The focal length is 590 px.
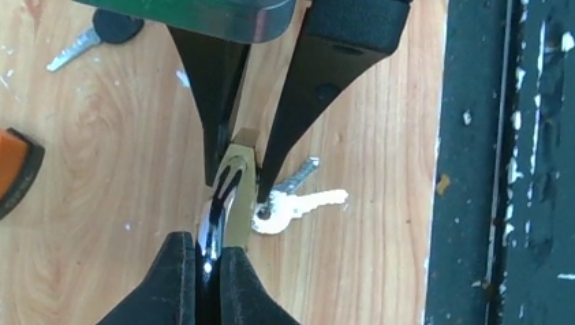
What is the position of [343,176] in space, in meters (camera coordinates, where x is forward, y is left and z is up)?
(0.276, -0.025, -0.007)

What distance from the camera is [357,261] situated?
0.887ft

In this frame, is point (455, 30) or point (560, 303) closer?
point (560, 303)

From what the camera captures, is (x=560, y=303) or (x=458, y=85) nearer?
(x=560, y=303)

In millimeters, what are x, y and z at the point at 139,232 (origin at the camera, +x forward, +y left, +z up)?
(273, 70, -33)

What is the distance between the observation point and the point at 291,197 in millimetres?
270

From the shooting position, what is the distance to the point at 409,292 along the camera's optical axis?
0.27 m

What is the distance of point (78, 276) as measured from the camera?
0.27 m

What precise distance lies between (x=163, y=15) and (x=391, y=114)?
195 millimetres

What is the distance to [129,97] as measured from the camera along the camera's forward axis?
0.28 m

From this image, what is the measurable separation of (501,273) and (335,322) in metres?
0.08

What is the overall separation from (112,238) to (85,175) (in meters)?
0.03

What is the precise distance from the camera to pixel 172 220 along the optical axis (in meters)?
0.27

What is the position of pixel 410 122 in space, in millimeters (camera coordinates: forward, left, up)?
(279, -55, 18)

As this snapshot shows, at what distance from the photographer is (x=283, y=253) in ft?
0.89

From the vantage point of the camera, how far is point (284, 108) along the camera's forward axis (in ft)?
0.62

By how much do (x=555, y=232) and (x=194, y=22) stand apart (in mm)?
225

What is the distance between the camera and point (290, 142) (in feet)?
0.67

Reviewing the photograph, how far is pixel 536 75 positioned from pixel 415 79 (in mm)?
54

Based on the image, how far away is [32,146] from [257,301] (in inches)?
7.98
